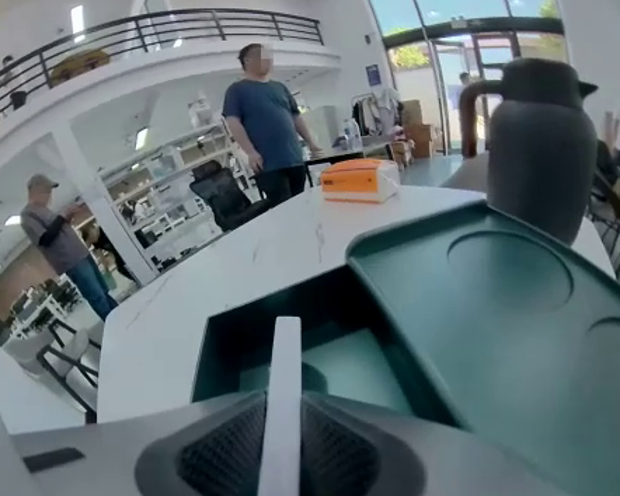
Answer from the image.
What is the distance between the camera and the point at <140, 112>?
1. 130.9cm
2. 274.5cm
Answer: 2. 274.5cm
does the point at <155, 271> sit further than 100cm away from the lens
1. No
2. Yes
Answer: 2. Yes
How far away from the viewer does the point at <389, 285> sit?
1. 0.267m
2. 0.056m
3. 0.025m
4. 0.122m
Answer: 4. 0.122m
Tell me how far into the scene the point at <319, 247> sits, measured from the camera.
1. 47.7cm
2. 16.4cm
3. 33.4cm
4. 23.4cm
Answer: 3. 33.4cm
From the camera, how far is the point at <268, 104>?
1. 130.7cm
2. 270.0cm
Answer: 1. 130.7cm
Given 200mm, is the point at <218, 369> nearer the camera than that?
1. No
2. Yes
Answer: 2. Yes
